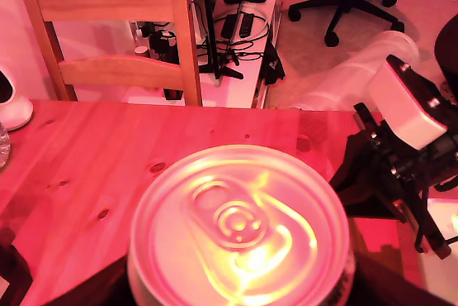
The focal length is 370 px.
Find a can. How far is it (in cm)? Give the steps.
Location: (242, 264)
Endpoints: (127, 274), (348, 236)
Span in the image = √((348 − 127)² + (274 − 236)²) = 224 px
Physical span ≈ 5.5 cm
Depth = focal length × physical span ÷ span in the image = 370 × 5.5 ÷ 224 = 9.1 cm
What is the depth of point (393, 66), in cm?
26.7
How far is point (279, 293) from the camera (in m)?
0.08
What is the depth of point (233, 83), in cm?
130.3
